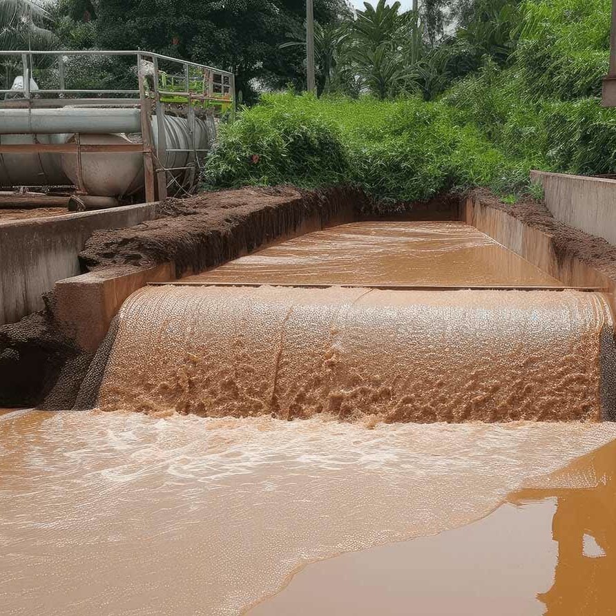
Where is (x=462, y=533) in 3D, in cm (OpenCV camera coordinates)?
(83, 122, 468)

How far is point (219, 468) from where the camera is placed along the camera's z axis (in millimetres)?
5738

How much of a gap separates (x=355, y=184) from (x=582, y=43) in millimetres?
6552

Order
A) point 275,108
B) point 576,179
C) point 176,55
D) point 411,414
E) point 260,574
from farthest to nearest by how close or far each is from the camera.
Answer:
point 176,55, point 275,108, point 576,179, point 411,414, point 260,574

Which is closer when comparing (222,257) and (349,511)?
(349,511)

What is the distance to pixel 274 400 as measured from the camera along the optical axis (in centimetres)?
712

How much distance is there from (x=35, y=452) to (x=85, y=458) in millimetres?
473

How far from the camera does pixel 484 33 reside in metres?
35.3

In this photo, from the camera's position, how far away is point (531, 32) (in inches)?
645

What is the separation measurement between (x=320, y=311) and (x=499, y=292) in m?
1.68

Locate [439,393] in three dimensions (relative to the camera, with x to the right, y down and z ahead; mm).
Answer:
(1044, 677, 6863)

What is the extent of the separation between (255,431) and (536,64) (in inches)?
466

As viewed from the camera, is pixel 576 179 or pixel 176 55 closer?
pixel 576 179

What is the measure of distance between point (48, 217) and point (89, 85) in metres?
28.5

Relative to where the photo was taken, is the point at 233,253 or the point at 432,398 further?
the point at 233,253

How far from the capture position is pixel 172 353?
7527 mm

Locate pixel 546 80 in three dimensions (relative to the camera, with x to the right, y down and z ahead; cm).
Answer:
(431, -411, 1563)

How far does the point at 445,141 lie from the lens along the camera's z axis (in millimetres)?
20609

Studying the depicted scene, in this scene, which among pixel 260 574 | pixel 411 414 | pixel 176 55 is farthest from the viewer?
pixel 176 55

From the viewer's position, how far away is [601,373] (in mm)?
6777

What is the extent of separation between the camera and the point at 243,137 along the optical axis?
645 inches

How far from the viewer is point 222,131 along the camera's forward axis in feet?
55.7

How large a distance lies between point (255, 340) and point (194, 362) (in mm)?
557
